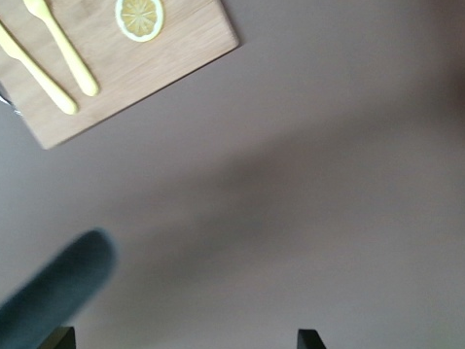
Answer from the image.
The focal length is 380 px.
Move the blurred cloth at column 29, row 315, not the camera: which way, horizontally, gets it centred in the image? right
Which way does the blurred cloth at column 29, row 315 need to move relative to the camera to reach the board at column 95, row 53, farther or closer? farther
Does the board at column 95, row 53 have to be shifted right or left in the frame to come in line with the gripper? right
